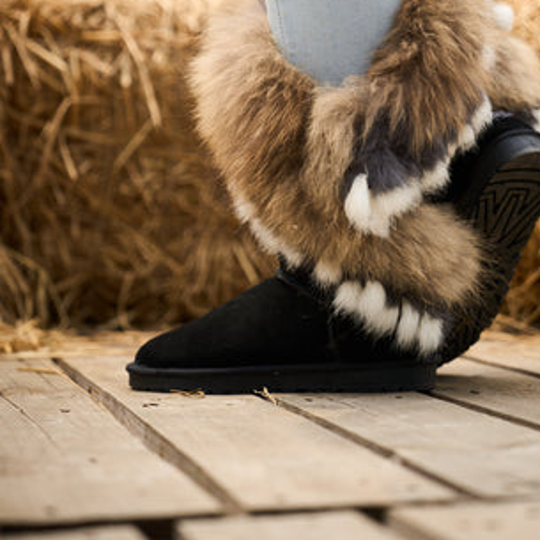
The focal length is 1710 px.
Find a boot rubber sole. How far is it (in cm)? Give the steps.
Position in the image: (287, 378)
Opposite edges: (131, 381), (432, 378)
Size in pixels = √((432 - 131)² + (381 - 378)²) = 301 px
True size ≈ 26.0 cm
Depth = focal length · true size / size in pixels = 1710 · 26.0 / 301 = 147.7 cm
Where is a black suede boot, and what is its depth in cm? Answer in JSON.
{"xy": [367, 190], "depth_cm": 138.6}
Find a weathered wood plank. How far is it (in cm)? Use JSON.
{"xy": [477, 447], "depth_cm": 123.6}
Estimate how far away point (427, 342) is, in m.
1.462
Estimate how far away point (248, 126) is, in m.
1.450
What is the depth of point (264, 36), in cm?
147.3
